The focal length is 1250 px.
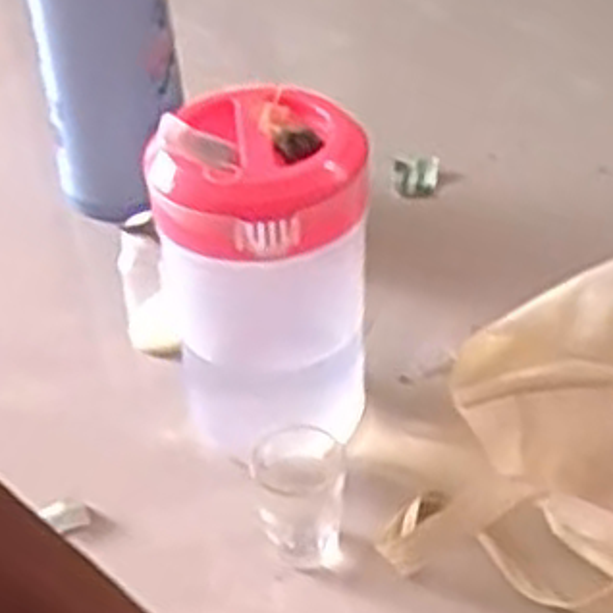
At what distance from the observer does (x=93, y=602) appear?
0.428m

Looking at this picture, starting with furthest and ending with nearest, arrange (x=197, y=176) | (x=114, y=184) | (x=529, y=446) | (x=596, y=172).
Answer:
(x=596, y=172) > (x=114, y=184) > (x=529, y=446) > (x=197, y=176)

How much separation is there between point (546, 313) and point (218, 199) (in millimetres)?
320

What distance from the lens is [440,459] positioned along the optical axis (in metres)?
0.996

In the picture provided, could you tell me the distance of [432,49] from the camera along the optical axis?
182.5 centimetres

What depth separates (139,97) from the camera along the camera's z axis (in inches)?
47.02

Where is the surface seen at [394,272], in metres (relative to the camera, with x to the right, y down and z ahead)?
(0.084, -0.032, 1.215)

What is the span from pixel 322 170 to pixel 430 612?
319 millimetres

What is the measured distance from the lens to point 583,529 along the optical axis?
0.872 m

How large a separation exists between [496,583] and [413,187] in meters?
0.541

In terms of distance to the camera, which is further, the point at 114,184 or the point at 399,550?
the point at 114,184

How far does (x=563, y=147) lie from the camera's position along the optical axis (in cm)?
146.2

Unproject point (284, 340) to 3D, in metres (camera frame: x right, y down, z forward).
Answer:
(-0.018, 0.028, 1.020)

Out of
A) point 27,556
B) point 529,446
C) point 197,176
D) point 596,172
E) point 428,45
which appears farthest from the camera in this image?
point 428,45

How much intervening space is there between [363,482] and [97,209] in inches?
16.47

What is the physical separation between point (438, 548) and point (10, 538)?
0.521 metres

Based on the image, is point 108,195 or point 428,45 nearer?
point 108,195

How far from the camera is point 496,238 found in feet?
4.094

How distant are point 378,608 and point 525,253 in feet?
1.441

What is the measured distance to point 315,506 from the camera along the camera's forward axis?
35.23 inches

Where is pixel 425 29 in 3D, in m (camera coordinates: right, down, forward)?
(0.170, -0.395, 1.844)

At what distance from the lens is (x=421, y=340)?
1.116m

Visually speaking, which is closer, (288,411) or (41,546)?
(41,546)
